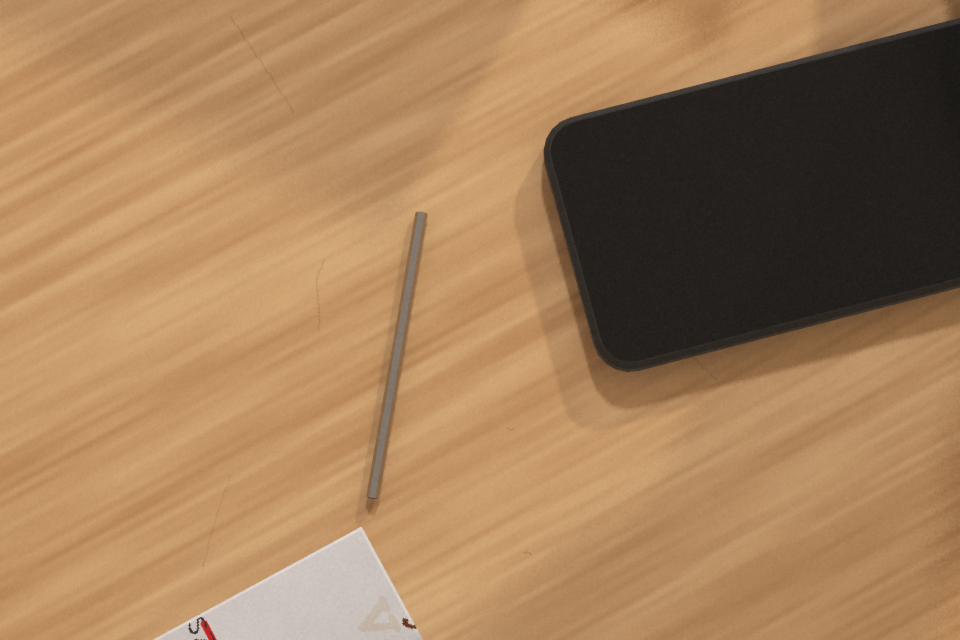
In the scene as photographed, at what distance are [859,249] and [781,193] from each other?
2.7cm

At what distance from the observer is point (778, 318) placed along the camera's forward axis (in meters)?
0.971

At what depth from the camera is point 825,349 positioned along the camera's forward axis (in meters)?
0.978

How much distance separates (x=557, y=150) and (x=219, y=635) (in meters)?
0.169

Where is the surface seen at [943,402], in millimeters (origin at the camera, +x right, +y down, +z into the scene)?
(132, 23, 975)

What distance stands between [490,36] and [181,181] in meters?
0.099

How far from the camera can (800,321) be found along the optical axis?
971mm

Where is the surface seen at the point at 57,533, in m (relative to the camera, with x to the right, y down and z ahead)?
(-0.119, 0.060, 0.967)

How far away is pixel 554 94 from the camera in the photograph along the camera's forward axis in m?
0.990

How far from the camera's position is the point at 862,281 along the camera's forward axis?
97.3 centimetres

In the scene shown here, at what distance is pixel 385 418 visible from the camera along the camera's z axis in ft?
3.183

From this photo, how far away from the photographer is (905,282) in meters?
0.973

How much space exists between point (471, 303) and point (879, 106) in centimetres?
13.0

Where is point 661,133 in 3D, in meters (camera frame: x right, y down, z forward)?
(0.052, -0.053, 0.980)

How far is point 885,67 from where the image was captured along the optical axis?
983 mm

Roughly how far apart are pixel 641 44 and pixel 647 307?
0.079m

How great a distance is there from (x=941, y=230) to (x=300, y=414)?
189mm

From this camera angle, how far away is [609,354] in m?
0.969
